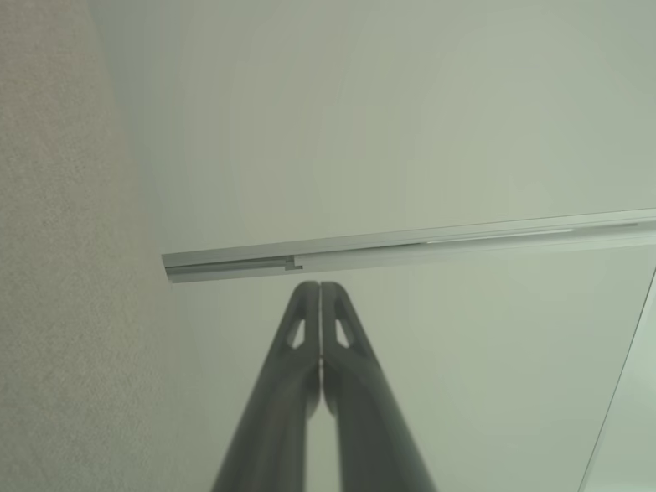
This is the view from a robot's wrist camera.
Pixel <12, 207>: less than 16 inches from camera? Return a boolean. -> True
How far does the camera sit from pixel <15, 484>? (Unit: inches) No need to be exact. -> 7 inches
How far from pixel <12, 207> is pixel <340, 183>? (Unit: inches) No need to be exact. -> 17 inches
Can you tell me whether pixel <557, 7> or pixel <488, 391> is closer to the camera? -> Pixel <557, 7>
